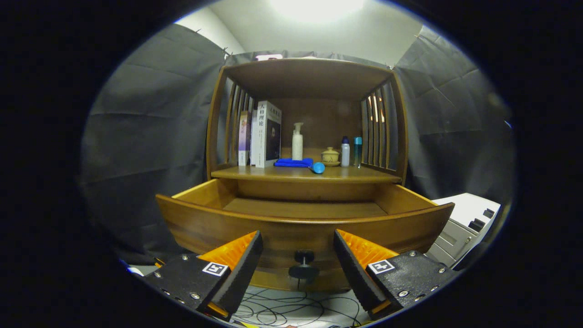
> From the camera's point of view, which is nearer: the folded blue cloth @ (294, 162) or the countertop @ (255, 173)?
the countertop
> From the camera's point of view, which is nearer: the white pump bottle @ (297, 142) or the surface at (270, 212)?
the surface at (270, 212)
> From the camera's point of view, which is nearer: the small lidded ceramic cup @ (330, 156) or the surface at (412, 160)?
the small lidded ceramic cup @ (330, 156)
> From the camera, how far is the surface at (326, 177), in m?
approx. 0.34 metres
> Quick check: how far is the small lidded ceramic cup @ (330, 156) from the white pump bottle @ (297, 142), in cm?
approx. 14 centimetres
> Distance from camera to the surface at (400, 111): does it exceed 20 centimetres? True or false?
true
